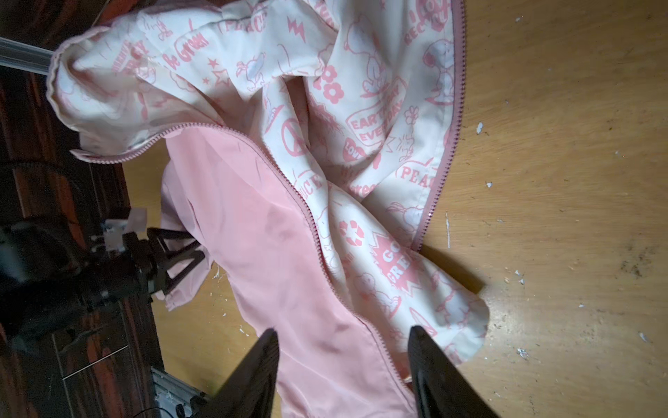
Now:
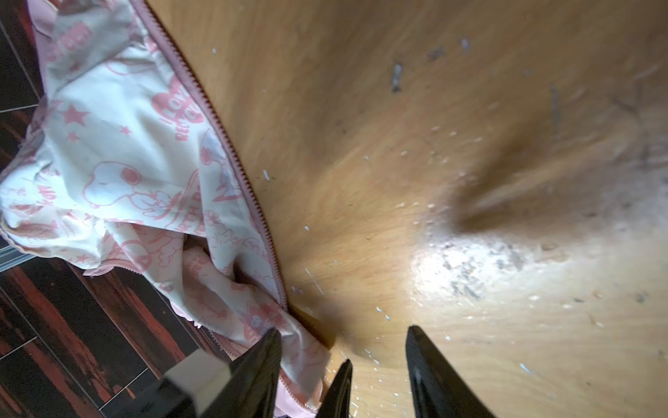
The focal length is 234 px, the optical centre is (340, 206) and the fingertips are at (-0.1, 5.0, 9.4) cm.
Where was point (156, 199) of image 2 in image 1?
[380, 75]
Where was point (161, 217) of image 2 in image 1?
[370, 95]
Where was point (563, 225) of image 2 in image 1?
out of view
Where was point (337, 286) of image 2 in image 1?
[478, 244]
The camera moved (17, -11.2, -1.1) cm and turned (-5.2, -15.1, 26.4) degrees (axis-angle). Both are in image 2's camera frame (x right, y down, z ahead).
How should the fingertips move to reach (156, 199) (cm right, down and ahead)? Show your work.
In image 1: (380, 75)
Lens distortion: small
Without the rotation = (380, 75) rotated by (5.2, 15.1, -26.4) degrees = (373, 19)
Shift in x = 373 − 156 = 217 px
Pixels from centre = 373 − 340 = 33 px
Depth = (focal length × move right − pixels from centre × move ahead) / shift = (234 × 17 − 33 × (-1.1)) / 217 = (3978 − (-36.3)) / 217 = 4014.3 / 217 = 18.5 cm
Right of the camera = (x − centre x) × depth / focal length = (156 − 340) × 18.5 / 234 = -14.5 cm
Down from the camera = (y − centre y) × depth / focal length = (199 − 206) × 18.5 / 234 = -0.6 cm
From the fingertips = (right, down, depth) − fingertips = (-14.5, -0.6, 18.5) − (-0.1, 5.0, 9.4) = (-14.4, -5.6, 9.1) cm
If I closed now, would that point be between the fingertips? no
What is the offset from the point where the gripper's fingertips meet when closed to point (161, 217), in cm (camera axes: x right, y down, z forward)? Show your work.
In image 1: (370, 95)
Lens distortion: small
Without the rotation = (370, 95) rotated by (5.2, 15.1, -26.4) degrees = (373, 46)
Shift in x = 373 − 161 = 212 px
Pixels from centre = 373 − 340 = 33 px
Depth = (focal length × move right − pixels from centre × move ahead) / shift = (234 × 17 − 33 × (-1.1)) / 212 = (3978 − (-36.3)) / 212 = 4014.3 / 212 = 18.9 cm
Right of the camera = (x − centre x) × depth / focal length = (161 − 340) × 18.9 / 234 = -14.5 cm
Down from the camera = (y − centre y) × depth / focal length = (217 − 206) × 18.9 / 234 = 0.9 cm
From the fingertips = (right, down, depth) − fingertips = (-14.5, 0.9, 18.9) − (-0.1, 5.0, 9.4) = (-14.4, -4.1, 9.5) cm
If I closed now, would that point be between the fingertips? no
